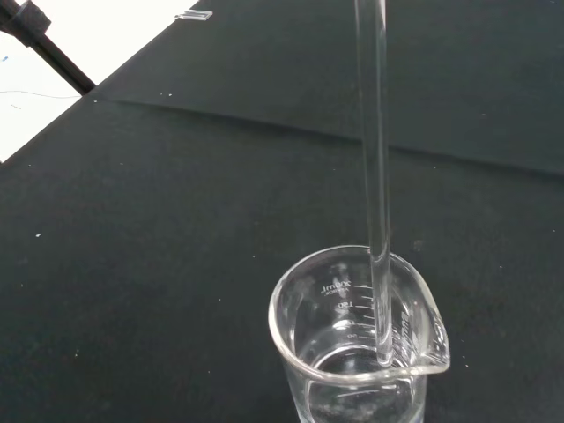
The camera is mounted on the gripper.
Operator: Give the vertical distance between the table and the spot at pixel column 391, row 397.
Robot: 0.067 metres
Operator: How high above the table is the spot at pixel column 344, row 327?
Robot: 0.043 metres
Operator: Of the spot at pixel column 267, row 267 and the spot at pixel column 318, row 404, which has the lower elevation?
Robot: the spot at pixel column 267, row 267
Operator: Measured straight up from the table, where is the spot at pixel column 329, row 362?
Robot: 0.026 metres
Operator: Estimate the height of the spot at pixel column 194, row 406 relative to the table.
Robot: 0.000 metres
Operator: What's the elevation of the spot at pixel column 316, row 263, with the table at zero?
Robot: 0.093 metres
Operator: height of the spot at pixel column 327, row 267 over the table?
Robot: 0.088 metres
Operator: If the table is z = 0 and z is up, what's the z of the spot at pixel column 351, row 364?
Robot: 0.020 metres
